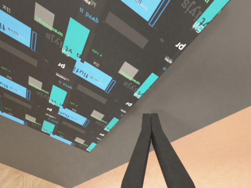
The spot at pixel (195, 42) lies at roughly 10.6 cm from the camera.
Of the book near (76, 58) and the spot at pixel (55, 94), the more remote from the camera is the spot at pixel (55, 94).
The camera is separated from the spot at pixel (190, 116) by 15.7 cm.
Of the two, the spot at pixel (208, 57) and the spot at pixel (217, 126), the farther is the spot at pixel (217, 126).
distance from the book near (76, 58) to the spot at pixel (61, 120) is roughly 9.8 cm
The depth of the spot at pixel (61, 120) is 17.6 cm.
The range from the camera to the spot at pixel (89, 98) is 14.1 cm.
